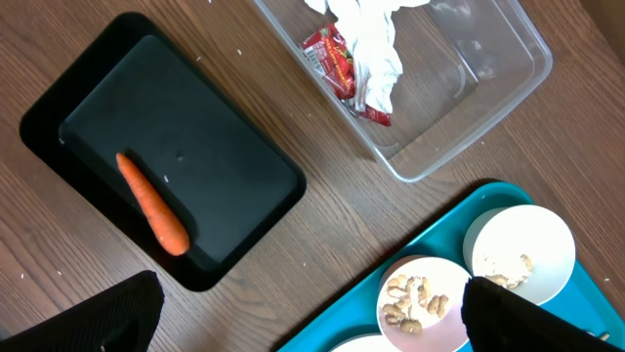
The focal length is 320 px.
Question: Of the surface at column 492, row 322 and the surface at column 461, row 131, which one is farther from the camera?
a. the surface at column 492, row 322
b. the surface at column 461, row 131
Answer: b

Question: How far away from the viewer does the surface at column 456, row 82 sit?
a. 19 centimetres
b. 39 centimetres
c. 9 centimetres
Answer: b

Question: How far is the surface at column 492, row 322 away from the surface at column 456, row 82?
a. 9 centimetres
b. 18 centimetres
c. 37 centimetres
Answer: c

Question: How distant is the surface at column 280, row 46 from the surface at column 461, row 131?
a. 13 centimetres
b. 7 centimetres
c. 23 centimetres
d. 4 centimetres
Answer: c

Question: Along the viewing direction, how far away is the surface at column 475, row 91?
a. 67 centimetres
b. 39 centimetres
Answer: b

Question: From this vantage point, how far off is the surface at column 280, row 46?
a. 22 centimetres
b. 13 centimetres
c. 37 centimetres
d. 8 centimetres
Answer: c

